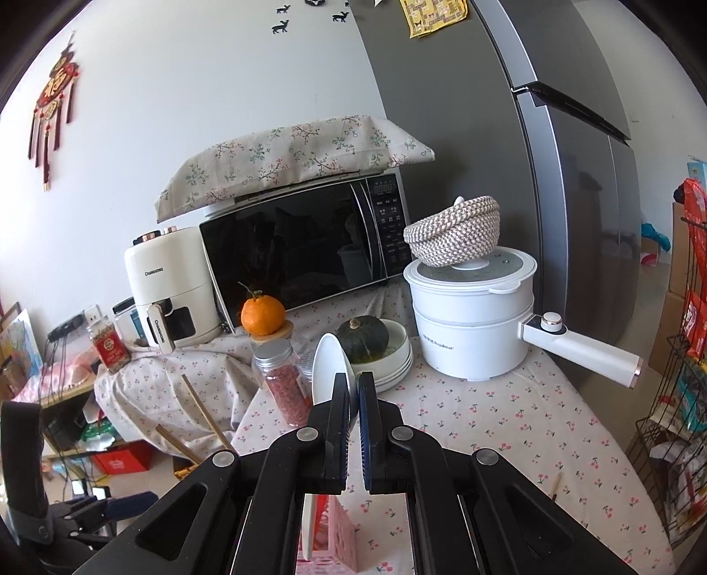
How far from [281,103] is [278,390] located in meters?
0.868

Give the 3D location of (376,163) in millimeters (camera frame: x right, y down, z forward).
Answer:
(45, -312, 517)

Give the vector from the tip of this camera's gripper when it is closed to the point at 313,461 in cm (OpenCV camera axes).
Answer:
(-1.3, 0.8, -5.7)

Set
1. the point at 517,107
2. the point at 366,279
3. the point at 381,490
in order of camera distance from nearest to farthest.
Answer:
1. the point at 381,490
2. the point at 517,107
3. the point at 366,279

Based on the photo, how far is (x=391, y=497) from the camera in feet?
0.896

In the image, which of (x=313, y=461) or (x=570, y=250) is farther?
(x=570, y=250)

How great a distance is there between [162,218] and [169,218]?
0.015m

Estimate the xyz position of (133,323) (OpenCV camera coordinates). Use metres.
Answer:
(-0.635, 0.035, 0.587)

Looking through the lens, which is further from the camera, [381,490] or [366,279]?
[366,279]

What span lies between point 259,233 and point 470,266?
1.326ft

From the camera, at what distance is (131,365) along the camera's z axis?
0.534 metres

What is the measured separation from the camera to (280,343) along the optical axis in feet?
1.275

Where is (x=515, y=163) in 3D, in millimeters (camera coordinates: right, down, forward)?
(328, -301, 426)

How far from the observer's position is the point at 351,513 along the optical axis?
10.31 inches

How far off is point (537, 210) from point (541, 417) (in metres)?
0.386

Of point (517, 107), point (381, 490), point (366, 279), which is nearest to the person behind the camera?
point (381, 490)

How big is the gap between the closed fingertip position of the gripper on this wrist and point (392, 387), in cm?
35.8

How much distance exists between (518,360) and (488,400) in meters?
0.093

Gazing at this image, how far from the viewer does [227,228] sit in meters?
0.486

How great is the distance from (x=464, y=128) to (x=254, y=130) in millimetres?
632

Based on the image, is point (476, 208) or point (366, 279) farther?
point (366, 279)

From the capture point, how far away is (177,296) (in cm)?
54.1

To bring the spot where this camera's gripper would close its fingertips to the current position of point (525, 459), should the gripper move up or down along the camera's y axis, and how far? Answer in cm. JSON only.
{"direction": "down", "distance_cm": 15.3}

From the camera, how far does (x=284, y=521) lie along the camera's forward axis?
44 mm

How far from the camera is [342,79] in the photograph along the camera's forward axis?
2.295 ft

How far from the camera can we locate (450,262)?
399 millimetres

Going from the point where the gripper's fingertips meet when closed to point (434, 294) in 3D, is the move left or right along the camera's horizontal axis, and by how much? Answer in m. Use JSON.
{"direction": "right", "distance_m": 0.114}
